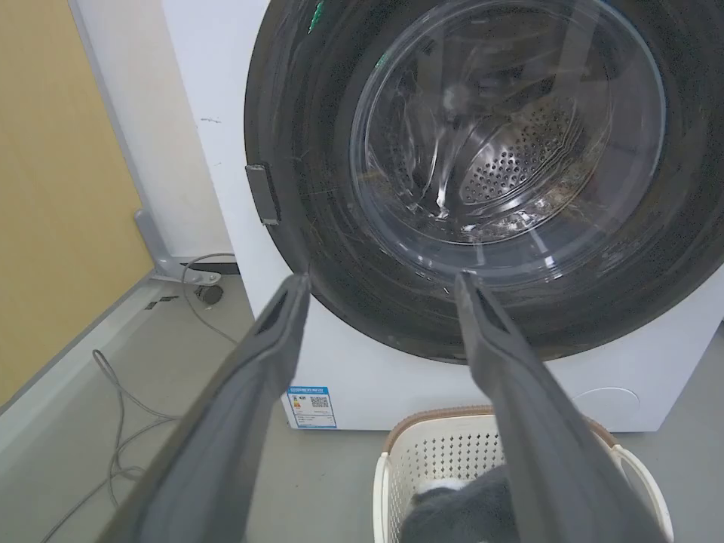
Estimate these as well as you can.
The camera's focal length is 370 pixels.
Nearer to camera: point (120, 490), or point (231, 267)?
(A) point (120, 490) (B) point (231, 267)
A
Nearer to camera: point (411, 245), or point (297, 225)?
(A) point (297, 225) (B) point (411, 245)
A
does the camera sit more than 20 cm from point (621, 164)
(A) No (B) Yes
B
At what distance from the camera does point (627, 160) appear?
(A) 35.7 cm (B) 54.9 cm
A
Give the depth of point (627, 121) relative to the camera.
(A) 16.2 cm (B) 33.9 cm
B
